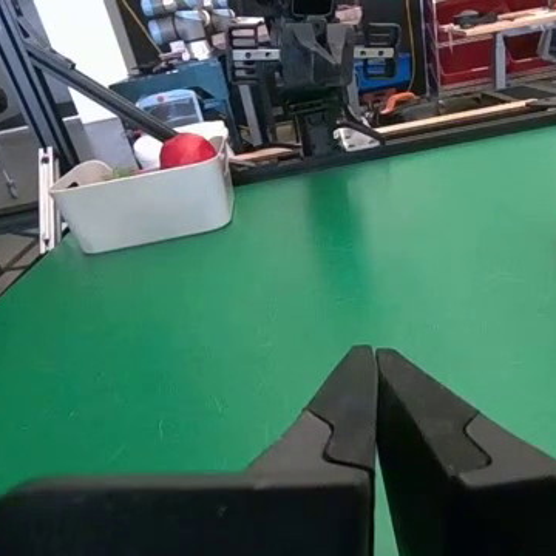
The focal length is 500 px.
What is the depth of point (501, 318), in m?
0.345
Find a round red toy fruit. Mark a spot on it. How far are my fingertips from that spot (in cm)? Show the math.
Where the fingertips would meet: at (378, 368), depth ≈ 10.9 cm
Round red toy fruit: at (189, 149), depth ≈ 55.2 cm
Forward = object depth − fingertip depth = 55.2 − 10.9 = 44.3 cm
Right of the fingertips ≈ -16.6 cm
Down from the fingertips ≈ -16.6 cm
Total distance = √(forward² + right² + down²) = √(44.3² + (-16.6)² + (-16.6)²) = 50.1 cm
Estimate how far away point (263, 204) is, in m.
0.635
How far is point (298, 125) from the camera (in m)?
0.699
